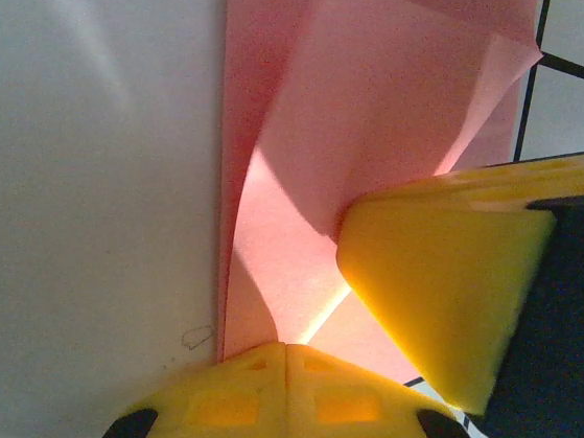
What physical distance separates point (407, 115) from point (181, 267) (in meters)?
0.06

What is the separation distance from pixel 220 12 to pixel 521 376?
73 mm

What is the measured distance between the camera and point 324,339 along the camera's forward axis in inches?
3.97

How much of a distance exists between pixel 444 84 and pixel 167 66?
0.07 metres

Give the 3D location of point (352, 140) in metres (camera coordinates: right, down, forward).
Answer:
(0.013, -0.017, 0.091)

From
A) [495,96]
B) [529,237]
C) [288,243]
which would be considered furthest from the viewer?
[495,96]

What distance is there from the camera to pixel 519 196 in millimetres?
65

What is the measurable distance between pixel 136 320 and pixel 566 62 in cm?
15.5

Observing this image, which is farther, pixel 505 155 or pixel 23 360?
pixel 505 155

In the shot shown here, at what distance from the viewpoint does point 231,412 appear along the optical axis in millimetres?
72

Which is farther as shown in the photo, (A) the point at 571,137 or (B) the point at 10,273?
(A) the point at 571,137

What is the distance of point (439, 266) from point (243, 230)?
0.117ft

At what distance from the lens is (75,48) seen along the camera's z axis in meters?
0.06

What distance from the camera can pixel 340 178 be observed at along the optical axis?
9.1 cm

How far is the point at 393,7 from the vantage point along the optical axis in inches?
3.55

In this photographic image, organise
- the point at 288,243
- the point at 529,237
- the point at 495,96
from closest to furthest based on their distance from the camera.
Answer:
the point at 529,237
the point at 288,243
the point at 495,96

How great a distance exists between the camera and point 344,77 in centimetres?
8.6

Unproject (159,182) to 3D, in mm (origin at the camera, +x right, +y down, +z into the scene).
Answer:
(-22, -6, 69)

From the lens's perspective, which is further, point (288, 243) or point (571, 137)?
point (571, 137)

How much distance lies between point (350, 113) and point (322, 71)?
11mm

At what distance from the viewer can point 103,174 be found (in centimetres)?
6.4

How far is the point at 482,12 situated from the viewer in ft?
0.36

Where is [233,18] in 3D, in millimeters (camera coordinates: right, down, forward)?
(-10, -35, 70)
